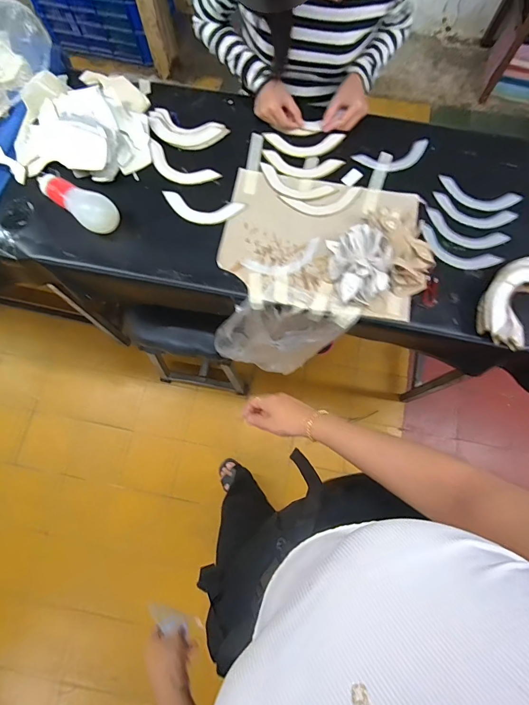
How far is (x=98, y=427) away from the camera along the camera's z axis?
139.6cm

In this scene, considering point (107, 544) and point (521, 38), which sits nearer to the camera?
point (107, 544)

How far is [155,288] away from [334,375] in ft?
2.92

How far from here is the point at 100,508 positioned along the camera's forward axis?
1.32 meters

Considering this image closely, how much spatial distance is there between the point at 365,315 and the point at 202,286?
1.063 feet

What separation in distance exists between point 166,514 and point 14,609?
1.798ft

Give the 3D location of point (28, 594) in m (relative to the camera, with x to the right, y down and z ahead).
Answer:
(-0.789, 0.808, 1.222)

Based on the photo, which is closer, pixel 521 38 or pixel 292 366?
pixel 292 366

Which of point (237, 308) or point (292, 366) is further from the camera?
point (292, 366)

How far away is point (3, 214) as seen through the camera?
0.76m

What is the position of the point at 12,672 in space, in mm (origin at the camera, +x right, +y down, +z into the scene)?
(-804, 1019, 1165)

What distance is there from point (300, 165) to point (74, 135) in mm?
478

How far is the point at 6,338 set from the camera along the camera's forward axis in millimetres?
1463

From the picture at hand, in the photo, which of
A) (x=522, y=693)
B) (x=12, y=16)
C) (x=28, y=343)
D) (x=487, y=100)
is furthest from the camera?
(x=487, y=100)

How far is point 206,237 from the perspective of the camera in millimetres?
742

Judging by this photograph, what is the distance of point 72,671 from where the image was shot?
1151 millimetres

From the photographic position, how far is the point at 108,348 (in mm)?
1417

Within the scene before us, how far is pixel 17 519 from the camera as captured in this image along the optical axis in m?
1.30

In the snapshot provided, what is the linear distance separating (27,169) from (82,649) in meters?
1.41

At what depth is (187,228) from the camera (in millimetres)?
754

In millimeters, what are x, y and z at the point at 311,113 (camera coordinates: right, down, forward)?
(104, -529, 808)

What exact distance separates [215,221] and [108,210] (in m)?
0.21

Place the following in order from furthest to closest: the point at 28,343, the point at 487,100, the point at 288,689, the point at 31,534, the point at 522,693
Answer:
the point at 487,100, the point at 28,343, the point at 31,534, the point at 288,689, the point at 522,693
